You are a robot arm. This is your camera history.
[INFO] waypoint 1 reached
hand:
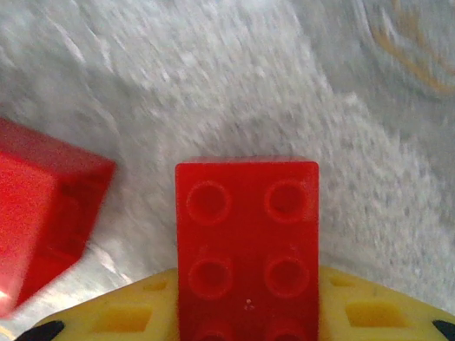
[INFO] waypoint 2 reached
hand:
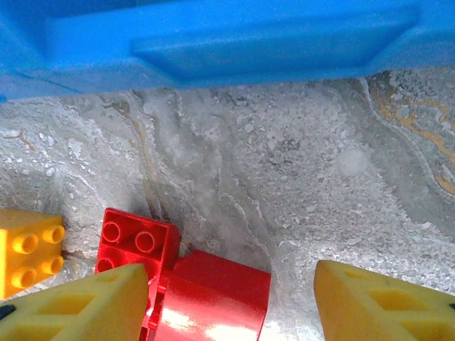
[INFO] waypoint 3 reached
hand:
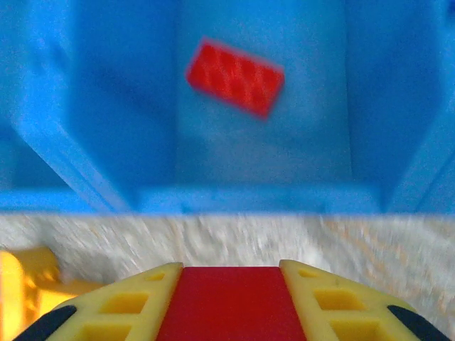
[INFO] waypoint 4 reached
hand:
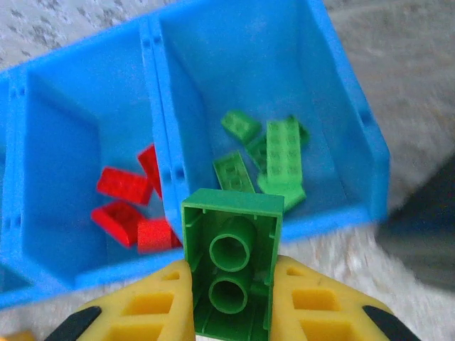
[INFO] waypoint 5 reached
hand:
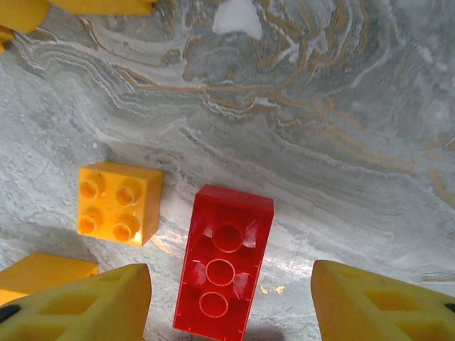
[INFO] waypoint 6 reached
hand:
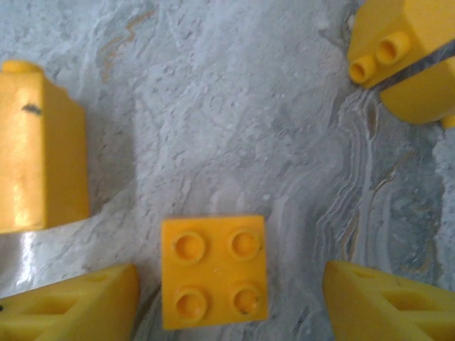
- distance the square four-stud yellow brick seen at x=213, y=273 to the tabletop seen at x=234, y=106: 6.1 centimeters
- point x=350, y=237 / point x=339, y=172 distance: 2.7 centimeters
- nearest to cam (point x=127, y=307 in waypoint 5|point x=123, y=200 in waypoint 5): point x=127, y=307 in waypoint 5
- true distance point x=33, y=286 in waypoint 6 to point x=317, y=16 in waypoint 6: 14.8 centimeters
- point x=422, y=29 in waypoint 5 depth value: 10.8 centimeters
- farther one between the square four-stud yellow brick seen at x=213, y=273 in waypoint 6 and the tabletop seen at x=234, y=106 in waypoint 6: the tabletop
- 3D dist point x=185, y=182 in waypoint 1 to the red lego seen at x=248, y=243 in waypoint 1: 1.9 centimeters
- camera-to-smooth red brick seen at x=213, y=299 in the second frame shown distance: 10.0 centimeters
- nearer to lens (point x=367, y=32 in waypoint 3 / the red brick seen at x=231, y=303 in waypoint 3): the red brick seen at x=231, y=303 in waypoint 3
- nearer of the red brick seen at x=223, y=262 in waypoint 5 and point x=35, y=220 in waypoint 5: the red brick seen at x=223, y=262 in waypoint 5
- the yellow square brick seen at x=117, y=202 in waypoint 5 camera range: 11.8 centimeters
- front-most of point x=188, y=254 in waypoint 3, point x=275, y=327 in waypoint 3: point x=275, y=327 in waypoint 3
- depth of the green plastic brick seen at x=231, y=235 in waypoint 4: 8.0 centimeters
